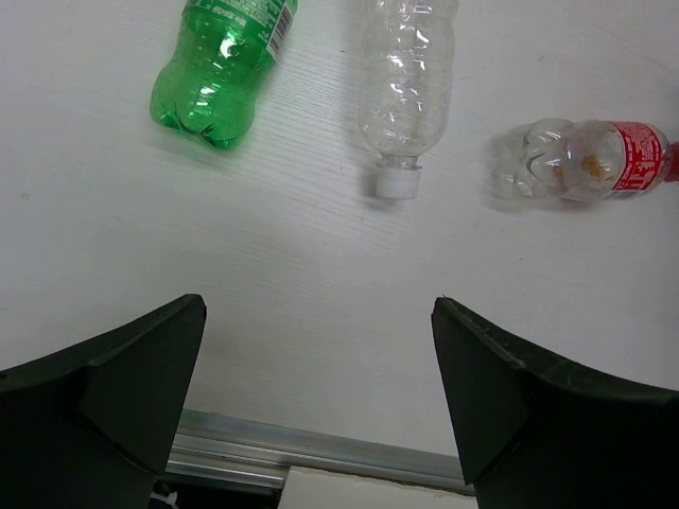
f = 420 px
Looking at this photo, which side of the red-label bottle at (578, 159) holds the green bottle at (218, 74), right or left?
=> left
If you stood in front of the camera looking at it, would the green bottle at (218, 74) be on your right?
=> yes
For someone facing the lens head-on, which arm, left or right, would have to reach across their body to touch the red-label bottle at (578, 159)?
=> right
